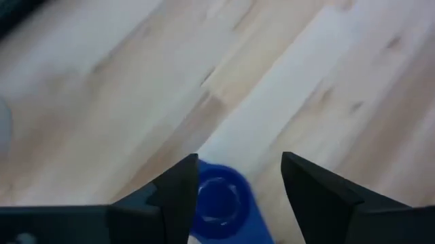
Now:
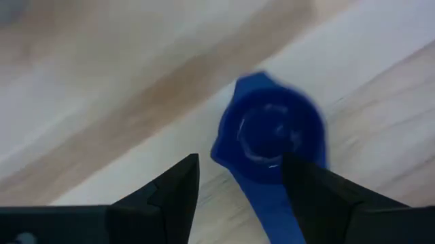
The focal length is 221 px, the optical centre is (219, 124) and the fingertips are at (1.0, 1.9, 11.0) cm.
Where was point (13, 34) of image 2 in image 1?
out of view
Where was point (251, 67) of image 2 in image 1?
[195, 151]
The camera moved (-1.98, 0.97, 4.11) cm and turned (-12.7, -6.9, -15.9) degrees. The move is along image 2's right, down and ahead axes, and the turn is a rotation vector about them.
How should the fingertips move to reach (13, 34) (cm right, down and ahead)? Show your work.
Same point in image 1: out of view, so can't triangulate
Depth by eye ≈ 16.4 cm
Right of the camera ≈ -15.4 cm
Down from the camera ≈ -6.8 cm
Offset = (right, down, depth) − fingertips = (-15.4, -6.8, 16.4) − (1.0, 1.9, 11.0) = (-16.4, -8.7, 5.4) cm
Would the fingertips close on that exact spot? no
